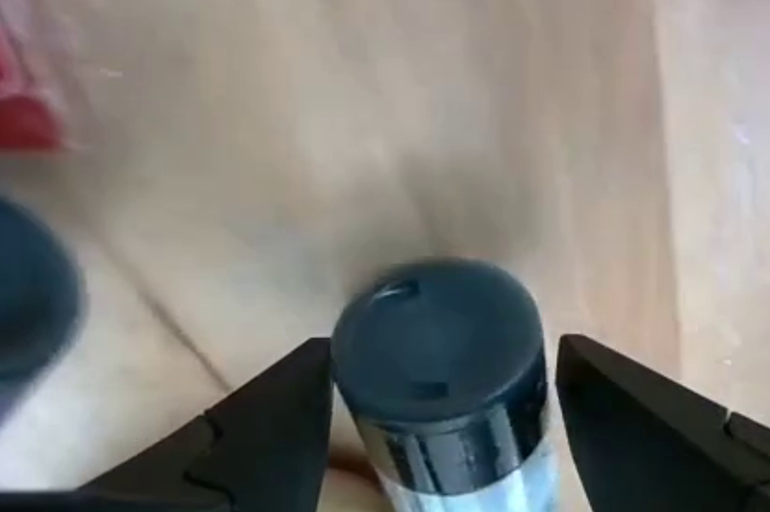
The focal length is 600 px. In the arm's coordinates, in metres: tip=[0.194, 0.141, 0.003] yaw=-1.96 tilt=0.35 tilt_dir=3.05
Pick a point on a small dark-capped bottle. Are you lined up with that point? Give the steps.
Small dark-capped bottle: at (442, 420)
Spot straight below the gripper: (459, 366)
Gap right in the image ≈ -0.006 m
Gap up in the image ≈ 0.010 m, ignoring height (the point only appears below the landing spot because of the viewpoint)
Image right, in the arm's axes = (cos(yaw), sin(yaw)) = (cos(-1.96), sin(-1.96)) = (-0.379, -0.925)
Image up, in the arm's axes = (-sin(yaw), cos(yaw)) = (0.925, -0.379)
Move = gap right × image right + gap up × image up = -0.006 × (-0.379, -0.925) + 0.010 × (0.925, -0.379) = (0.012, 0.002) m
Goal = tip + move = (0.194, 0.141) + (0.012, 0.002) = (0.206, 0.143) m
Distance to move = √(0.012² + 0.002²) = 0.012 m
Lined up (within 0.02 m)? 0.012 < 0.02, so yes
